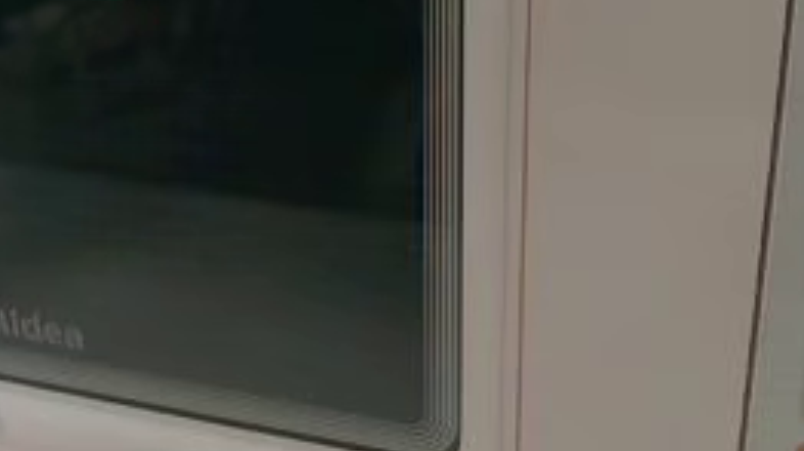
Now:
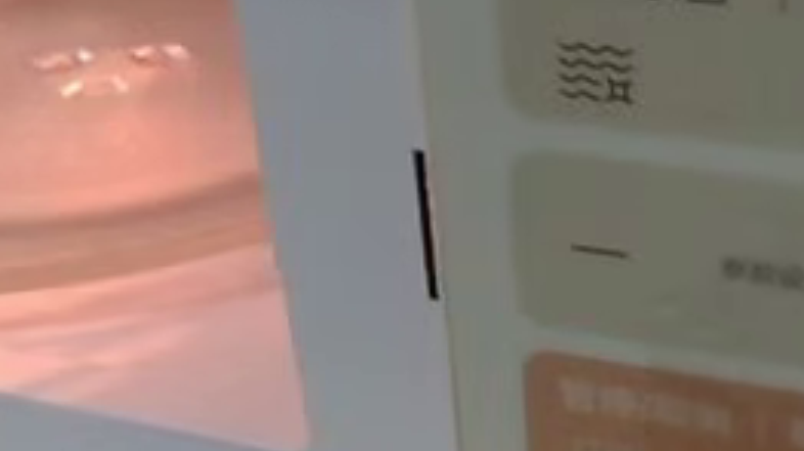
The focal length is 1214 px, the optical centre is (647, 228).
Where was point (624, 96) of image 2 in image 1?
out of view
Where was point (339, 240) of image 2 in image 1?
[689, 374]
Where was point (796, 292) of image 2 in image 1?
out of view
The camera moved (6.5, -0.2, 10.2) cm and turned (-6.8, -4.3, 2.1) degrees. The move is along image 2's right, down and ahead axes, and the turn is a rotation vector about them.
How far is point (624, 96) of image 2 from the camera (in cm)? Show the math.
Match in image 1: out of view, so can't triangulate
Estimated depth ≈ 12.4 cm
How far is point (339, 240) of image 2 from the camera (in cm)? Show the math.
Match in image 1: (689, 374)
Lens distortion: small
With the camera's turn undone = (689, 374) rotated by (6.8, 4.3, -2.1) degrees = (783, 226)
Parallax in x = 783 - 339 = 444 px
Pixels from centre = 783 - 647 = 136 px
Depth = (focal length × move right - pixels from centre × move ahead) / parallax = (1214 × 6.5 - 136 × 10.2) / 444 = (7891 - 1387.2) / 444 = 6503.8 / 444 = 14.6 cm
